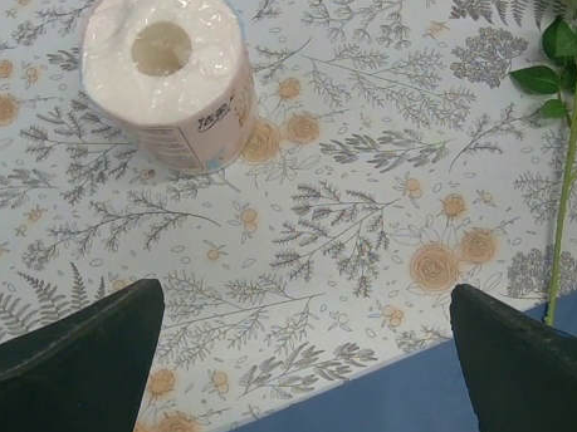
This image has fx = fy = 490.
Query: Depth of the point at 180,82 from the viewer? (Unit: inches) Round it.
Result: 13
Query: Depth of the point at 402,18 from the viewer? (Unit: inches) Round it.
Result: 18
Query: Depth of the point at 72,294 from the viewer? (Unit: inches) Round it.
Result: 16
Query: Depth of the point at 205,232 from the viewer? (Unit: inches) Round it.
Result: 16
Query: Depth of the point at 8,420 from the viewer? (Unit: inches) Round it.
Result: 3
Query: Depth of the point at 108,211 from the viewer? (Unit: inches) Round it.
Result: 16
Query: Checking: how far is the point at 358,54 from my camera right now? (Unit: inches) Round it.
Result: 17
